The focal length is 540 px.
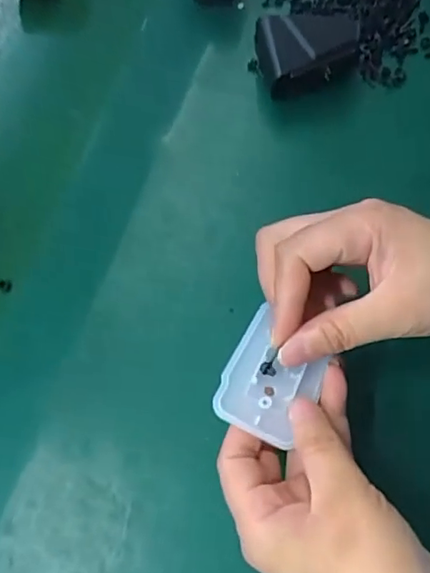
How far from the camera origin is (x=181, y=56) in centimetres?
40.2

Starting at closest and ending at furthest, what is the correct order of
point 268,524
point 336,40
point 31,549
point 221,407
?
point 268,524, point 221,407, point 31,549, point 336,40

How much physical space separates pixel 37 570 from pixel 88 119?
316 millimetres

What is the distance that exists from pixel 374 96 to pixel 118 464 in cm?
30.1

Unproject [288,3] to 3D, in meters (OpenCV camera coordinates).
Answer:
(0.057, -0.207, 0.416)

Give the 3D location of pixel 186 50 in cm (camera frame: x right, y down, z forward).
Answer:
(-1.8, -16.6, 40.6)

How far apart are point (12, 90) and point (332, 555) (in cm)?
39.5

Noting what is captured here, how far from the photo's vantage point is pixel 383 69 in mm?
392

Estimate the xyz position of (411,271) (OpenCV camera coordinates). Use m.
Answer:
(0.084, -0.006, 0.222)

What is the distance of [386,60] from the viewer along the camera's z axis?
39.4 cm

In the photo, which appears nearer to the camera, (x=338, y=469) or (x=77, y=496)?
(x=338, y=469)

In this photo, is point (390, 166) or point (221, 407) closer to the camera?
point (221, 407)

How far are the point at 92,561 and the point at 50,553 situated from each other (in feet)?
0.074

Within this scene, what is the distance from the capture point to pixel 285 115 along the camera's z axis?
38.5 centimetres

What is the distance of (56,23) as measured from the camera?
0.456 meters

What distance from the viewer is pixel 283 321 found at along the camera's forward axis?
238mm

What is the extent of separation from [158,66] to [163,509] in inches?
11.68

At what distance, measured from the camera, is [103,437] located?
30.8 centimetres

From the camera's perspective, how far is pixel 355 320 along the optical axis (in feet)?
0.759

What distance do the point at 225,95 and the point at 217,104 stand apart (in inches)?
0.40

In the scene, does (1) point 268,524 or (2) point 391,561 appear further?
(1) point 268,524

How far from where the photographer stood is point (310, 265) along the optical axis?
233mm

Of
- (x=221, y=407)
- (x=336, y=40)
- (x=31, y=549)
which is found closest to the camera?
(x=221, y=407)
